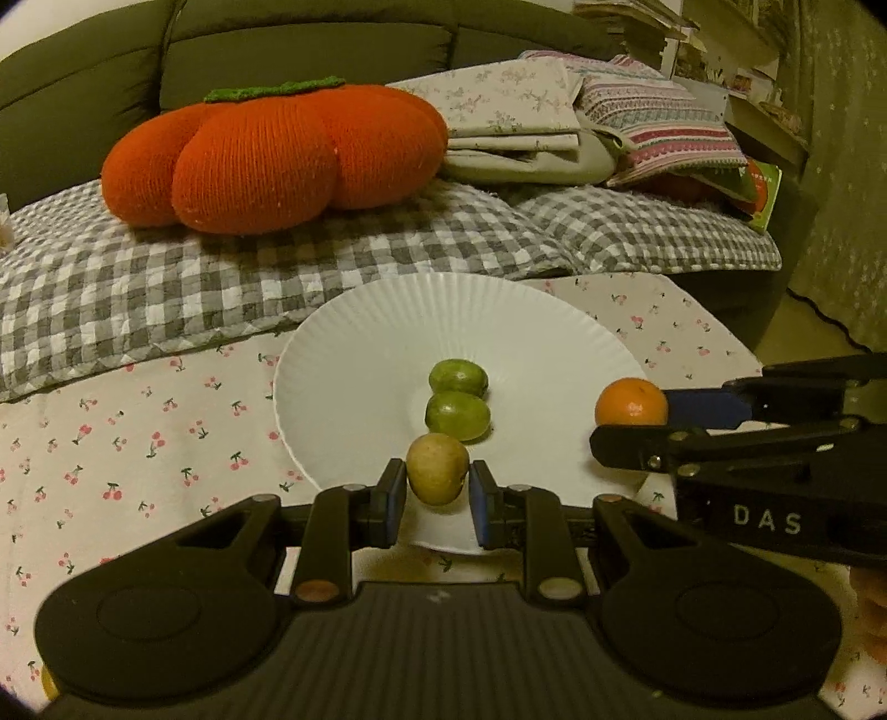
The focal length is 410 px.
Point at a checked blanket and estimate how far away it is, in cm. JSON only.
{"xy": [139, 277], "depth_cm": 24.6}
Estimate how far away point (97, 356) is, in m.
0.225
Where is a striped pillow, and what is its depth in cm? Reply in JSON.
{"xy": [654, 128], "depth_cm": 46.7}
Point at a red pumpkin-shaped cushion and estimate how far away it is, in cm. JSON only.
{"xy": [266, 155], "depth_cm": 23.6}
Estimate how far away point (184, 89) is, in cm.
51.2
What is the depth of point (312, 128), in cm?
25.5
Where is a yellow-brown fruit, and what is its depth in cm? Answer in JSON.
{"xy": [437, 468], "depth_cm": 14.0}
